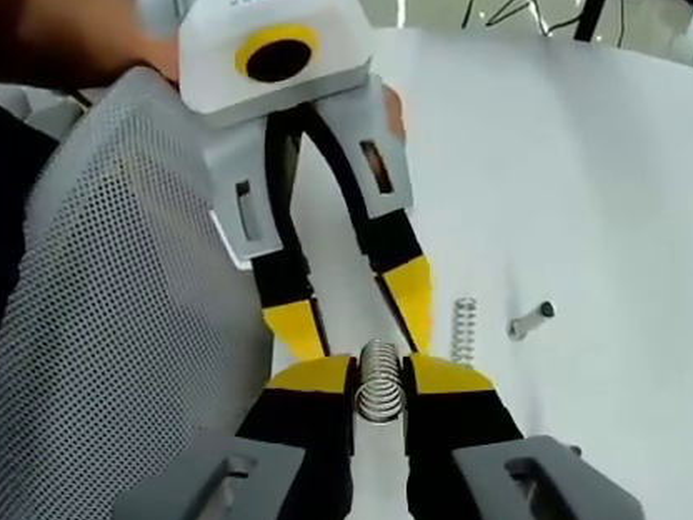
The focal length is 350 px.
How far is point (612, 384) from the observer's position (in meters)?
0.21

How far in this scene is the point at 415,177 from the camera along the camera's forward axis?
0.30 meters

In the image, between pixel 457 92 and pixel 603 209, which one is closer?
pixel 603 209

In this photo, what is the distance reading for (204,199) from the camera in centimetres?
23.7

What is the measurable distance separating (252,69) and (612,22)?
3.14m

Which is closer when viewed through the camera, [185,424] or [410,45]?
[185,424]

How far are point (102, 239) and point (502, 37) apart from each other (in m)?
0.51

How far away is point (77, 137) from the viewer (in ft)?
0.47

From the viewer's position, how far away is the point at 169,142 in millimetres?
201

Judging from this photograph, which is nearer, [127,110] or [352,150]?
[352,150]

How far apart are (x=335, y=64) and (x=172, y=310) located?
0.19m

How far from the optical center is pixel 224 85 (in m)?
0.10

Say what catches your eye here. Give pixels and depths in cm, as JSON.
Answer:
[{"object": "upright pin", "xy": [463, 325], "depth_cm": 24.4}, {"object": "small metal spring", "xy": [382, 389], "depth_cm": 11.0}]

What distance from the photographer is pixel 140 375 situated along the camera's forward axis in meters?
0.19

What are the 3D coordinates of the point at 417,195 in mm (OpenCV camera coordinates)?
(61, -54, 294)

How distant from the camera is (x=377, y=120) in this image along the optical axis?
14.3cm

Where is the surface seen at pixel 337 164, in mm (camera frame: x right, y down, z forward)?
(-4, -41, 149)

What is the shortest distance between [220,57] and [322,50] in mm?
34
